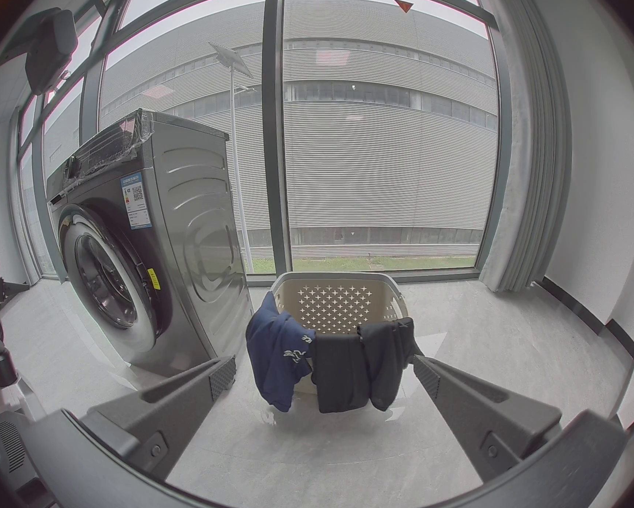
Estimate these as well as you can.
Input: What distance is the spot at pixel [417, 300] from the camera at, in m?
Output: Approximately 1.027 m
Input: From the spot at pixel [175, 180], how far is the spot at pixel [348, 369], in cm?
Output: Approximately 60.4 cm
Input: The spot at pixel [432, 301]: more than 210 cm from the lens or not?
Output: No
